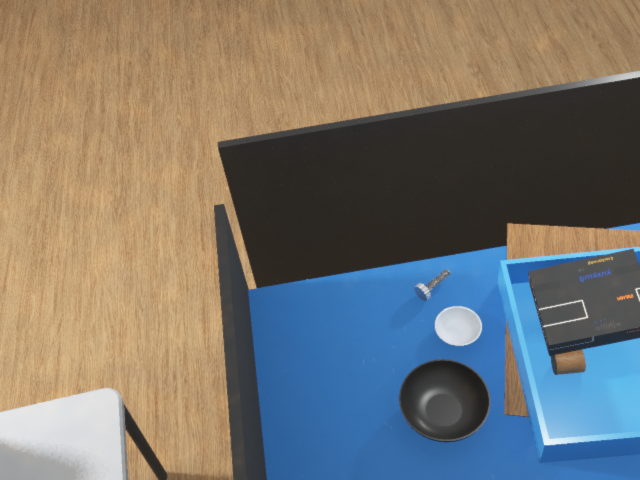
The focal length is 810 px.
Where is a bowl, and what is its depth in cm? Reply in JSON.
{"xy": [444, 400], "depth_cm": 153.5}
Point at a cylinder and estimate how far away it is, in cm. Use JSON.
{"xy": [568, 362], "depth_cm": 151.1}
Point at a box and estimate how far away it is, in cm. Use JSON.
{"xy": [588, 301], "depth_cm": 149.0}
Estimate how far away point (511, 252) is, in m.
1.738
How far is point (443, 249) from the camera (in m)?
2.223
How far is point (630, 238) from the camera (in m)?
1.730
